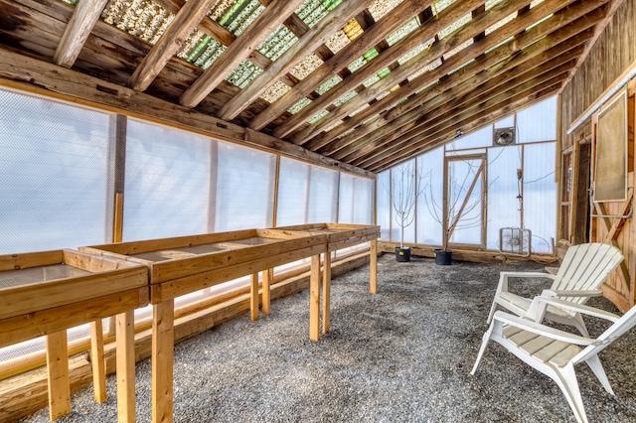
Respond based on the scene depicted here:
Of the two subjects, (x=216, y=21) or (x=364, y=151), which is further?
(x=364, y=151)

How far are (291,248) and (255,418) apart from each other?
1.09 m

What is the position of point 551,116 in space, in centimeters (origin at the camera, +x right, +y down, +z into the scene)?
(486, -198, 575)

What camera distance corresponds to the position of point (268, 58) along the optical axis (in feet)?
8.16

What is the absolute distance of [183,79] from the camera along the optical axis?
7.93 feet

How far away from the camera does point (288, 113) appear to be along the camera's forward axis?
11.6ft

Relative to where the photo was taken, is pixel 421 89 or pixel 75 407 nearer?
pixel 75 407

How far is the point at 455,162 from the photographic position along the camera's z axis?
261 inches

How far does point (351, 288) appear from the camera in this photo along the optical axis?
13.8 feet

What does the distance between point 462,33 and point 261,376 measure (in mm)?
3630

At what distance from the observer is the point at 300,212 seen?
4.48 meters

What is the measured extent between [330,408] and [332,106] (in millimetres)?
3317

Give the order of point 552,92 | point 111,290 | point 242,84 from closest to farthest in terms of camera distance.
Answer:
point 111,290
point 242,84
point 552,92

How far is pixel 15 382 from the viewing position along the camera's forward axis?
1.64 metres

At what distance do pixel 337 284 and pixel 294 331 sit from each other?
5.95ft

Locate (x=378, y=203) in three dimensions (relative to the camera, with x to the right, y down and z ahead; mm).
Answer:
(1631, -229, 7480)

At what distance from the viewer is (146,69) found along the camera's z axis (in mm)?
2049

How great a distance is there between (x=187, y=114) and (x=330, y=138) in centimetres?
225

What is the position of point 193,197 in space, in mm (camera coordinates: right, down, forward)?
(-1236, -143, 2732)

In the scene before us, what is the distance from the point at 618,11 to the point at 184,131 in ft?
16.4

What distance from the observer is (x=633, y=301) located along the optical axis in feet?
8.48

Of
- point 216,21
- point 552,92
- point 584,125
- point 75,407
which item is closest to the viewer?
point 75,407

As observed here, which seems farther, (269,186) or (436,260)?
(436,260)
